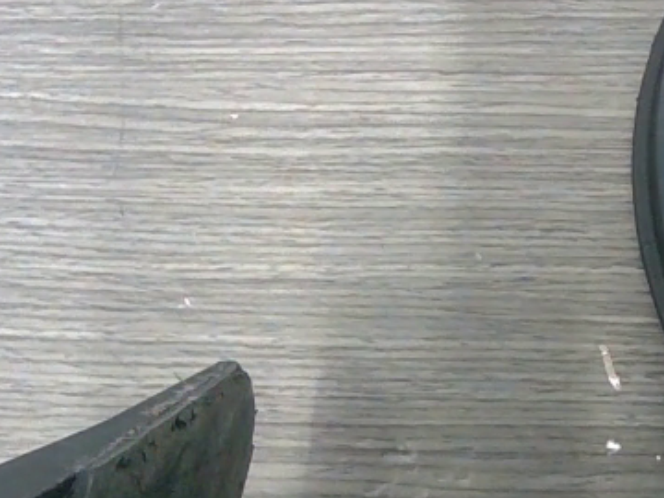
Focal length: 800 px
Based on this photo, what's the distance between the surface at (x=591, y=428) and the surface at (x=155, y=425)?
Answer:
~9.7 cm
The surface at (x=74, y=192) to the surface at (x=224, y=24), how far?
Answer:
~5.8 cm
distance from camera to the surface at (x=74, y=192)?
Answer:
~21.6 cm
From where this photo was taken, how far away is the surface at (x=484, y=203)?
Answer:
~19.2 cm
